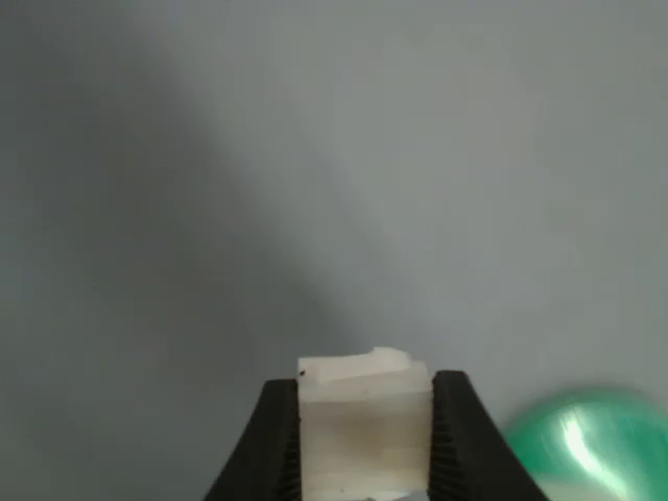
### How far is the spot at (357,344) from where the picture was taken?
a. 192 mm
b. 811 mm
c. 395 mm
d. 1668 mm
a. 192 mm

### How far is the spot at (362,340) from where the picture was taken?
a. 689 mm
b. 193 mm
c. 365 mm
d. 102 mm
b. 193 mm

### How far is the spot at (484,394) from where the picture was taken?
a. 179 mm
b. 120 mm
a. 179 mm

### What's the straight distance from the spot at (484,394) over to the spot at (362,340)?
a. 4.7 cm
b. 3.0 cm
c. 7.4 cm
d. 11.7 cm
d. 11.7 cm

